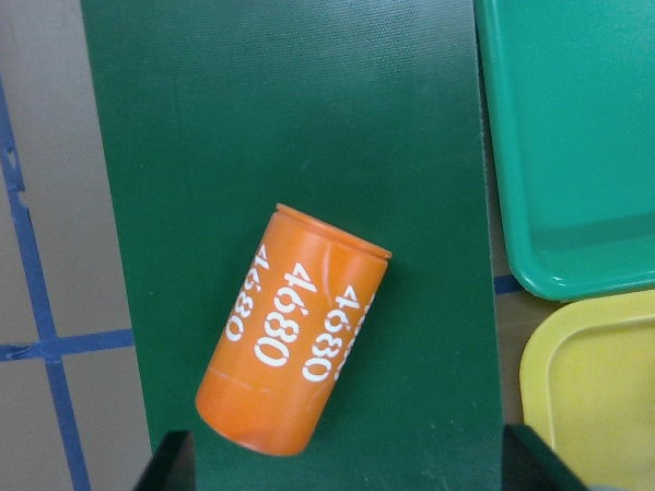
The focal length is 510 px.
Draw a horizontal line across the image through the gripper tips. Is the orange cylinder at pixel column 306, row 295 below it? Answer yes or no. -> no
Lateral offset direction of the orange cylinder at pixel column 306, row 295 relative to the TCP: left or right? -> left
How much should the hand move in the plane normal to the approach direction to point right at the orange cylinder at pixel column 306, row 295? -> 0.5 in left, then 1.7 in up
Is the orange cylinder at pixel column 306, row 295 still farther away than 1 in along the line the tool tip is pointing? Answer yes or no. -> no
